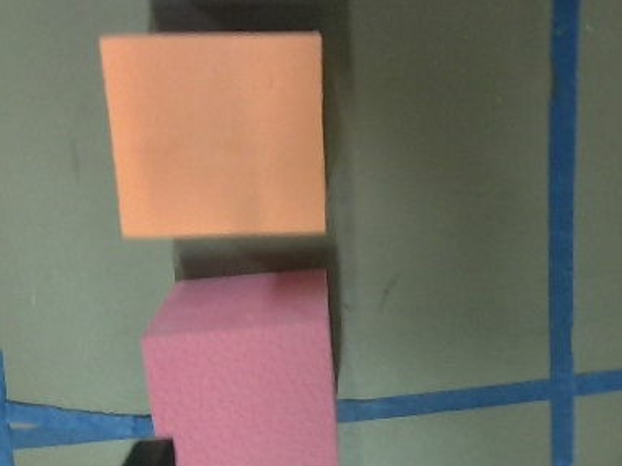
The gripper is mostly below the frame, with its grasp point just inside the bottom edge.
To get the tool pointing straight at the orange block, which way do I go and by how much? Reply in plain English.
Just 5.1 cm to the left and 6.6 cm up.
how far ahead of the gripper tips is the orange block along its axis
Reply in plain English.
7.2 cm ahead.
